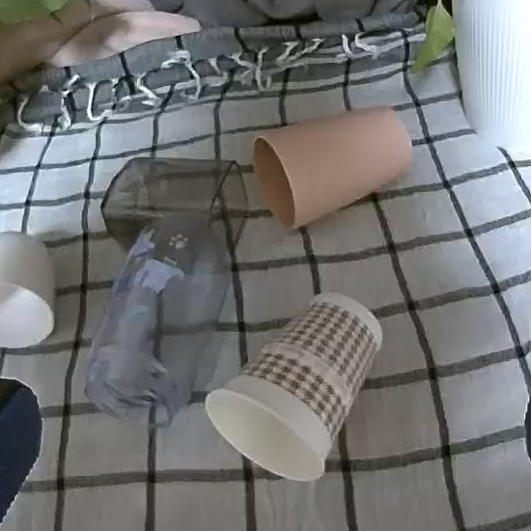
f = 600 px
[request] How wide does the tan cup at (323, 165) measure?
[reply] Looks like 6.5 cm.
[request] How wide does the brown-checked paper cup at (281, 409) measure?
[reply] Looks like 5.8 cm.
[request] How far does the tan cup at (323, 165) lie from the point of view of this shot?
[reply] Depth: 41.4 cm.
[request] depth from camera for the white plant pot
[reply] Somewhere near 39.5 cm.
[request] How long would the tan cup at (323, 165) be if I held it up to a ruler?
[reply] My estimate is 12.1 cm.
